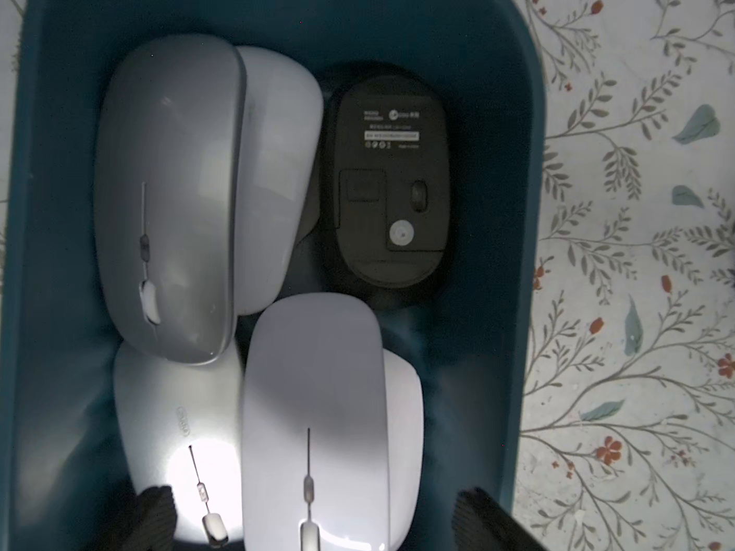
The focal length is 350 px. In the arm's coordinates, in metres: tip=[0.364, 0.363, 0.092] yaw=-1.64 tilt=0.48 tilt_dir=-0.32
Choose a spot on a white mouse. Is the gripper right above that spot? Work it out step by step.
White mouse: pixel (314, 433)
Going straight down, the gripper lands at: (311, 457)
Gap right in the image ≈ 0.002 m
Gap up in the image ≈ 0.007 m
Image right, in the arm's axes = (cos(yaw), sin(yaw)) = (cos(-1.64), sin(-1.64)) = (-0.069, -0.998)
Image up, in the arm's axes = (-sin(yaw), cos(yaw)) = (0.998, -0.069)
Move = gap right × image right + gap up × image up = 0.002 × (-0.069, -0.998) + 0.007 × (0.998, -0.069) = (0.007, -0.002) m
Target = tip + move = (0.364, 0.363) + (0.007, -0.002) = (0.371, 0.361) m
Length of the move = √(0.007² + (-0.002)²) = 0.007 m
Lined up (within 0.02 m)? 0.007 < 0.02, so yes
